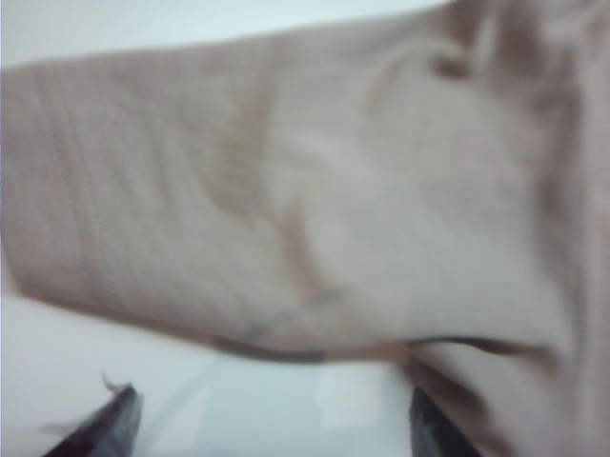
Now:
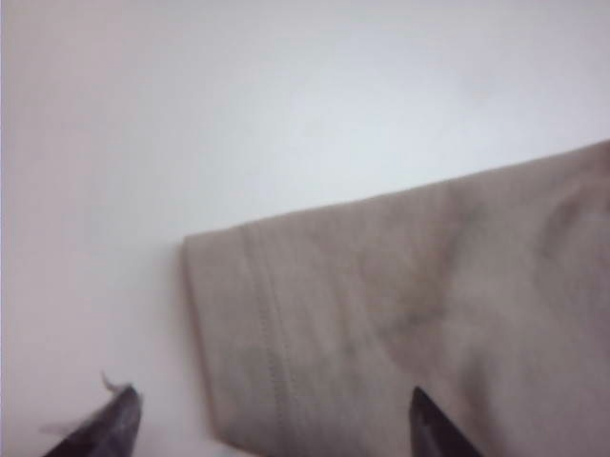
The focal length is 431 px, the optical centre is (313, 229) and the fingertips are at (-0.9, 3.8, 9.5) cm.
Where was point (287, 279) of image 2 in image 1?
[90, 119]
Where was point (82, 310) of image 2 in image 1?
out of view
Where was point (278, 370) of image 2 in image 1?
[82, 212]
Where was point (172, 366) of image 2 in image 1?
out of view
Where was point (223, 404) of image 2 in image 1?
[17, 248]
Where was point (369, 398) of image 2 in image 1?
[187, 238]
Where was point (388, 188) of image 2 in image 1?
[208, 35]
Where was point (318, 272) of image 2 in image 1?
[129, 114]
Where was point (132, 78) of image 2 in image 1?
out of view
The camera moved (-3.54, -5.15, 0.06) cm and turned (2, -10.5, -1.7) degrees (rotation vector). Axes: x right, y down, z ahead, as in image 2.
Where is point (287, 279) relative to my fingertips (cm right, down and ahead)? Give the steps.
Same point in image 1: (90, 119)
Lens distortion: small
Without the rotation = (90, 119) rotated by (-2, 10.5, 1.7) degrees = (187, 137)
Shift in y = 137 - 279 = -142 px
Pixels from centre = 137 - 229 = -92 px
Depth = (focal length · move down - pixels from centre · move ahead) / shift = (431 · (-5.15) - (-92) · 0.06) / (-142) = (-2219.65 - (-5.52)) / (-142) = -2214.13 / (-142) = 15.6 cm
Right of the camera = (x - centre x) · depth / focal length = (287 - 313) · 15.6 / 431 = -0.9 cm
Down from the camera = (y - centre y) · depth / focal length = (279 - 229) · 15.6 / 431 = 1.8 cm
From the fingertips = (right, down, depth) - fingertips = (-0.9, 1.8, 15.6) - (-0.9, 3.8, 9.5) = (0.0, -2.0, 6.1) cm
Is that point where the fingertips would close? no
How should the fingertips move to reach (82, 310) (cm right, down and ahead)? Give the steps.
Same point in image 1: out of view, so can't triangulate
Depth ≈ 14.9 cm
Right of the camera = (x - centre x) · depth / focal length = (82 - 313) · 14.9 / 431 = -8.0 cm
Down from the camera = (y - centre y) · depth / focal length = (310 - 229) · 14.9 / 431 = 2.8 cm
From the fingertips = (right, down, depth) - fingertips = (-8.0, 2.8, 14.9) - (-0.9, 3.8, 9.5) = (-7.1, -1.0, 5.4) cm
Is that point where the fingertips would close? no
